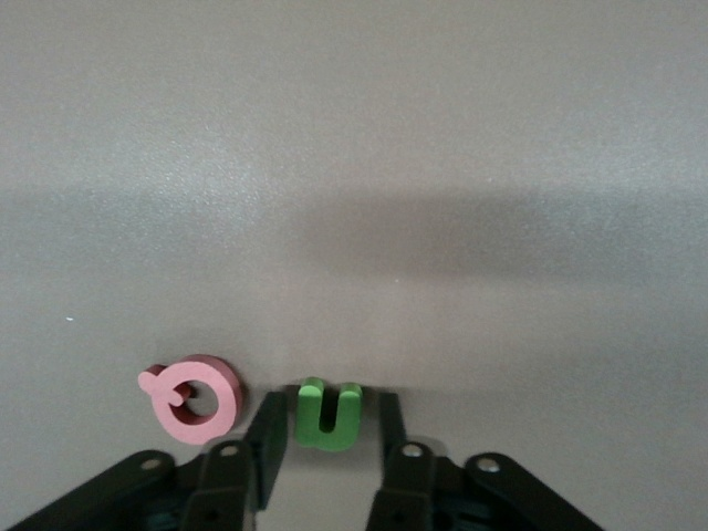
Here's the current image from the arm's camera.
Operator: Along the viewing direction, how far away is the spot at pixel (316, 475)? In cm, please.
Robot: 16.7
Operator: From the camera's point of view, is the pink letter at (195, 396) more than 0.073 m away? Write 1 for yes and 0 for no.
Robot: 1
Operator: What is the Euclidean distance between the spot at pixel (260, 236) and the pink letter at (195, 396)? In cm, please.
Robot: 6.8
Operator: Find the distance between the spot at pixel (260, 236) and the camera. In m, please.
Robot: 0.156
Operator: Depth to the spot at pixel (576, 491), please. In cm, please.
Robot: 16.2
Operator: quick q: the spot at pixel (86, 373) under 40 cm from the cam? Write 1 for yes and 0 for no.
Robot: 1
